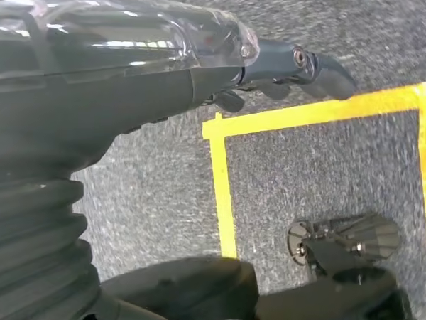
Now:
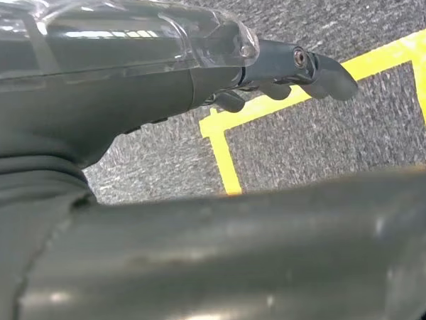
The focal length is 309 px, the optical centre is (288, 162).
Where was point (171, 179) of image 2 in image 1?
[164, 173]
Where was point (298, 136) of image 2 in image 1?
[296, 158]
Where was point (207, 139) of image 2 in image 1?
[207, 142]
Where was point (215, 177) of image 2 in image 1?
[207, 180]
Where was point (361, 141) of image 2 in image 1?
[355, 175]
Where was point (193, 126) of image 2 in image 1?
[196, 125]
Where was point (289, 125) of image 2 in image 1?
[289, 145]
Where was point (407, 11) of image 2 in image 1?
[424, 60]
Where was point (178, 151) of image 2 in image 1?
[176, 146]
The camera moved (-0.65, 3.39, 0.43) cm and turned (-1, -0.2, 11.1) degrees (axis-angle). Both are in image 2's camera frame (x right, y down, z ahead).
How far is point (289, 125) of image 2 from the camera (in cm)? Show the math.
Match in image 1: (289, 145)
Lens distortion: small
With the camera's turn undone = (289, 145) rotated by (1, 0.2, -11.1) degrees = (286, 140)
Disparity in y = 140 - 125 = 15 px
Pixels from centre = 140 - 162 = -22 px
Depth = (focal length * move down - pixels from centre * move ahead) / disparity = (309 * 3.39 - (-22) * 0.43) / 15 = (1047.51 - (-9.46)) / 15 = 1056.97 / 15 = 70.5 cm
